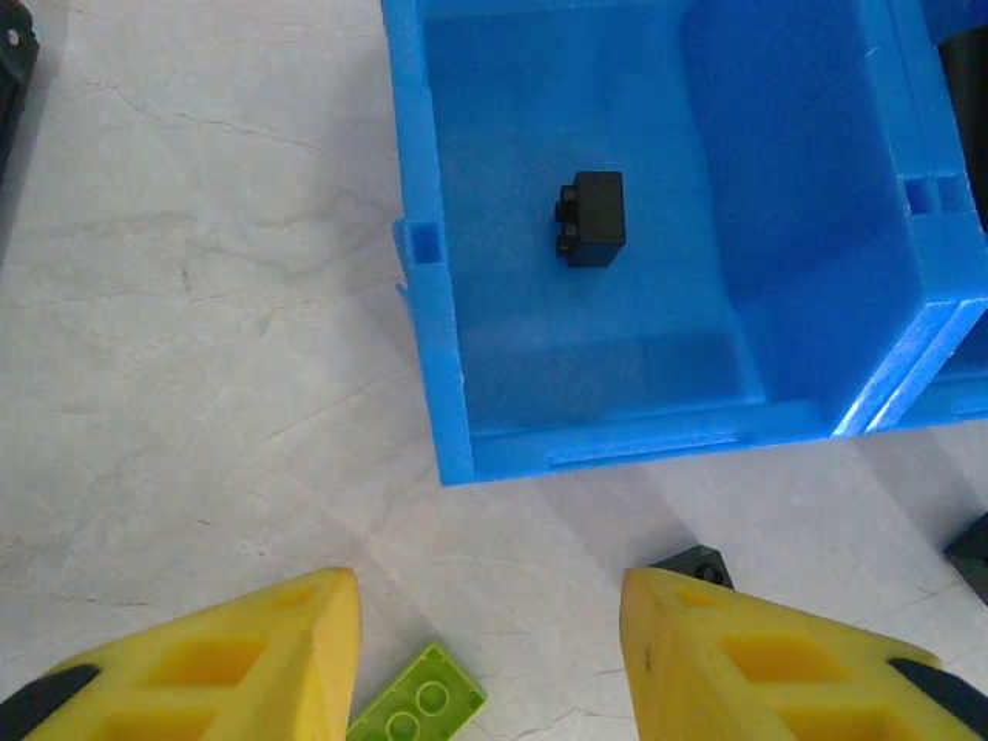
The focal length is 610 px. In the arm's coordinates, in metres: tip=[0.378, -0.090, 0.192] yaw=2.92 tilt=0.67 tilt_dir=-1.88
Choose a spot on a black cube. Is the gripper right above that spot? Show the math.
Black cube: at (592, 218)
Spot straight below the gripper: (462, 537)
Error right in the picture: about 0.053 m
Error up in the picture: about 0.129 m
Picture right, in the arm's axes = (cos(yaw), sin(yaw)) = (cos(2.92), sin(2.92)) = (-0.976, 0.220)
Picture up, in the arm's axes = (-sin(yaw), cos(yaw)) = (-0.220, -0.976)
Move = error right * picture right + error up * picture up = 0.053 * (-0.976, 0.220) + 0.129 * (-0.220, -0.976) = (-0.080, -0.114) m
Target = tip + move = (0.378, -0.090) + (-0.080, -0.114) = (0.298, -0.204) m
Length of the move = sqrt((-0.080)^2 + (-0.114)^2) = 0.139 m
Lined up (within 0.02 m)? 0.139 >= 0.02, so no
